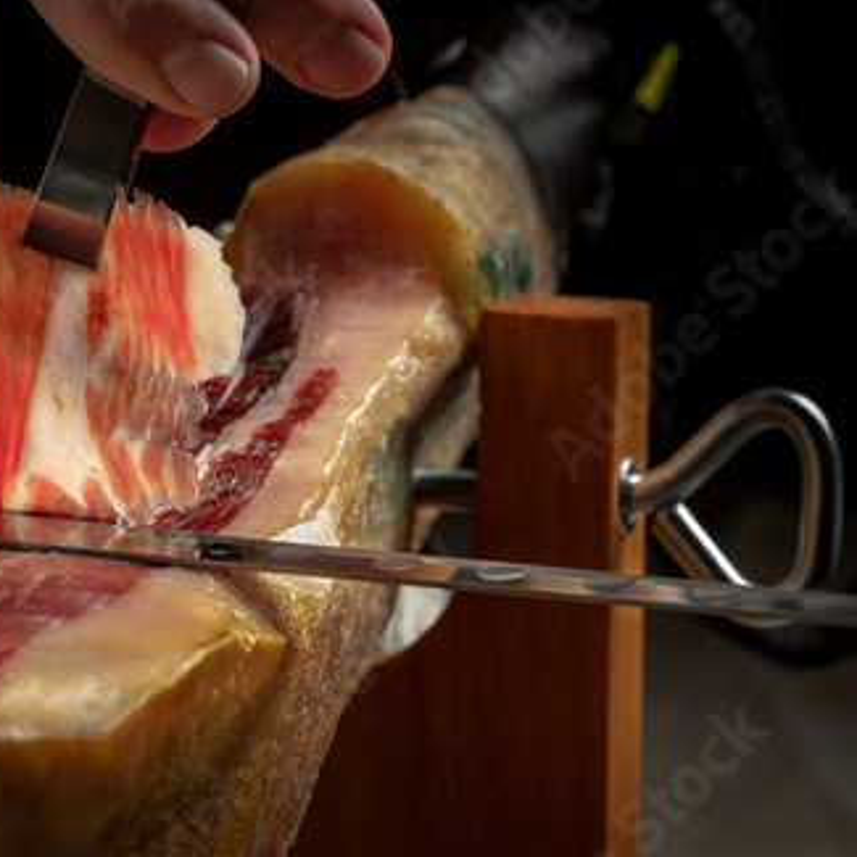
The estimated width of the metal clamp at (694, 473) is 0.044 metres.
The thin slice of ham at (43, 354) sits 0.364 metres from the camera.
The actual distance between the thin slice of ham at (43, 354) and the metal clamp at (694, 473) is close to 0.152 metres.
